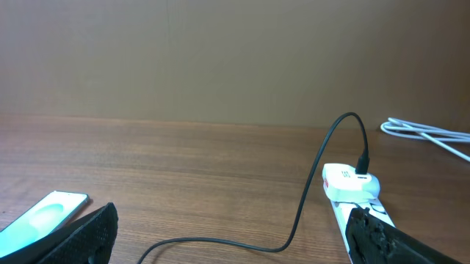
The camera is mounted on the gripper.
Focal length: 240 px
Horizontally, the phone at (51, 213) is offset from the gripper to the left.
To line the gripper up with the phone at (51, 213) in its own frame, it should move 26.0 cm to the left and 17.5 cm down.
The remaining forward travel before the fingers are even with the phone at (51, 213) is 18.5 cm.
